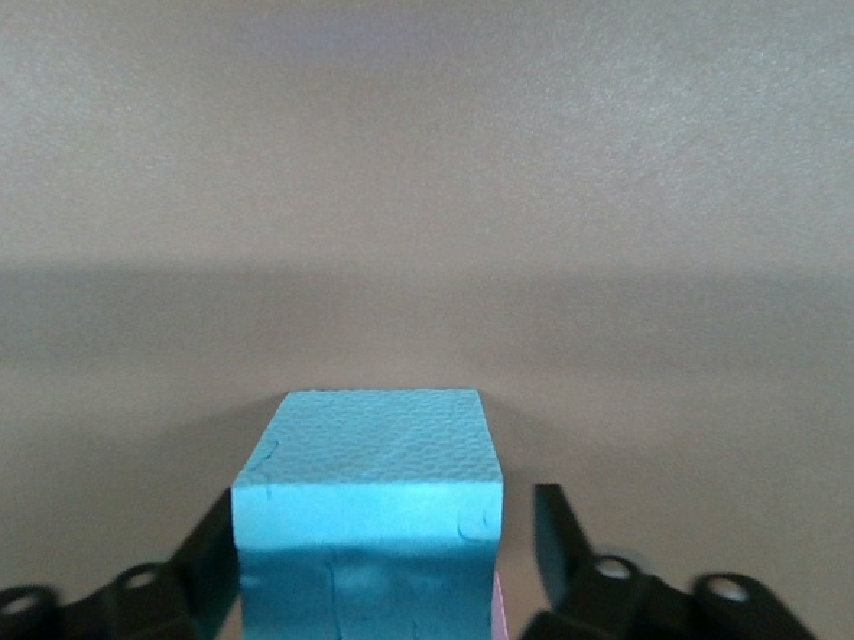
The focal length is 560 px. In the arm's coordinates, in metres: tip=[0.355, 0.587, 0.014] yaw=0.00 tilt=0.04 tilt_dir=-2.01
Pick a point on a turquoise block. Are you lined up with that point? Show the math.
Turquoise block: at (372, 503)
Going straight down, the gripper lands at: (395, 498)
Offset right in the image ≈ -0.001 m
Offset up in the image ≈ 0.024 m
Image right, in the arm's axes = (cos(yaw), sin(yaw)) = (cos(0.00), sin(0.00)) = (1.000, 0.000)
Image up, in the arm's axes = (-sin(yaw), cos(yaw)) = (0.000, 1.000)
Move = offset right × image right + offset up × image up = -0.001 × (1.000, 0.000) + 0.024 × (0.000, 1.000) = (-0.001, 0.024) m
Target = tip + move = (0.355, 0.587) + (-0.001, 0.024) = (0.354, 0.611) m
Distance to move = √((-0.001)² + 0.024²) = 0.024 m
Lined up (within 0.02 m)? 0.024 ≥ 0.02, so no
